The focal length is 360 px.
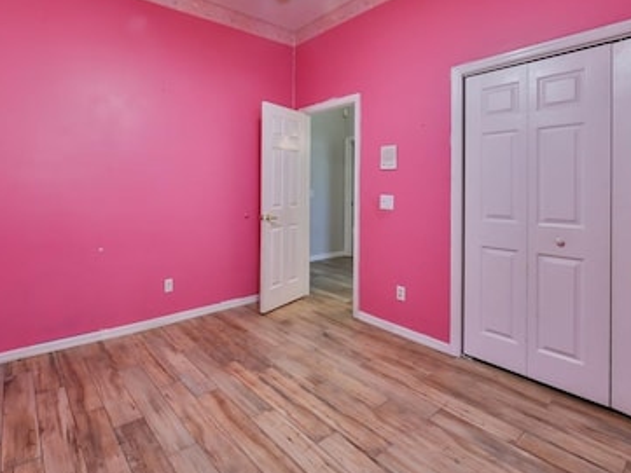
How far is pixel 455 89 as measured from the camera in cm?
262

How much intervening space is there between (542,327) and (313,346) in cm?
146

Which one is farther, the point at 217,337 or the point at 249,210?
the point at 249,210

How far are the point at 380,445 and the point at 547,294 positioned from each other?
1.39 meters

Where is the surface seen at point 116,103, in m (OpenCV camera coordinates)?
(-1.63, -1.08, 2.53)

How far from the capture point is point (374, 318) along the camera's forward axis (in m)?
3.35

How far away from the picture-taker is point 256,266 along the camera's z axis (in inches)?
148

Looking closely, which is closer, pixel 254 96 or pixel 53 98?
pixel 53 98

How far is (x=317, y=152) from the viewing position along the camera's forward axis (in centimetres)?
598

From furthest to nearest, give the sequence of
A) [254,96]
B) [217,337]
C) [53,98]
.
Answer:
[254,96] → [217,337] → [53,98]

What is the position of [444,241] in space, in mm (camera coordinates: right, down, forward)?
(900, -4, 2876)

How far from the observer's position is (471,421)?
2168 mm

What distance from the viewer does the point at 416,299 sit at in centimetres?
308

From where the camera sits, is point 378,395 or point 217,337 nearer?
point 378,395

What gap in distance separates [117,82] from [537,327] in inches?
134

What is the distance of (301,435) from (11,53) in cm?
298

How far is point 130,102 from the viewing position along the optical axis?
2604mm

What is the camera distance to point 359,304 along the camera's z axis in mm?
3459

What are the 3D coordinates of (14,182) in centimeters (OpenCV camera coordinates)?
(-211, -38, 213)

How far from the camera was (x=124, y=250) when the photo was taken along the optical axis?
9.10 ft

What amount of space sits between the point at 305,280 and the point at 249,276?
634 mm

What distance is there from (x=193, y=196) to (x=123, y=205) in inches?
25.3

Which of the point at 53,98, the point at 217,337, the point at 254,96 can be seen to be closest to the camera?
the point at 53,98
